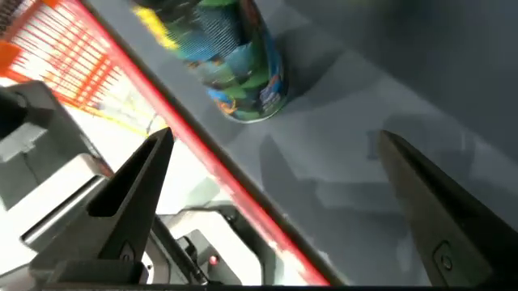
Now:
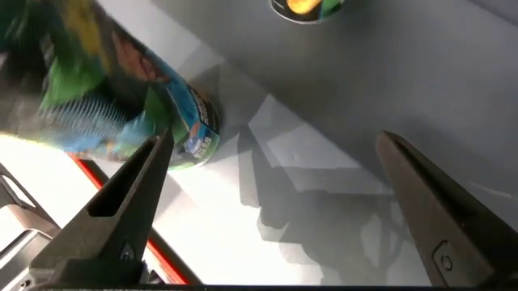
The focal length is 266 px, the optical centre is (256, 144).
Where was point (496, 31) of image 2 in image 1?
out of view
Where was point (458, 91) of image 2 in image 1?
out of view
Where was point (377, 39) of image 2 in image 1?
out of view
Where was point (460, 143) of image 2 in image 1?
out of view
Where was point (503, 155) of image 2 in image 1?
out of view
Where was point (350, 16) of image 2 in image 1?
out of view
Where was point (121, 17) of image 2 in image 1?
out of view
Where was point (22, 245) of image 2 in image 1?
[90, 191]
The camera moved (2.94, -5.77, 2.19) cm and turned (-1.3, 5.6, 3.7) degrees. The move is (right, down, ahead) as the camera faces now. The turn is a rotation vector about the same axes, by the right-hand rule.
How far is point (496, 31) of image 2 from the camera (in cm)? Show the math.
In image 1: out of view, so can't triangulate
Depth by eye ≈ 21.2 cm
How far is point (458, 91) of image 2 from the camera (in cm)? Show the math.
In image 1: out of view, so can't triangulate
Depth by eye ≈ 20.9 cm
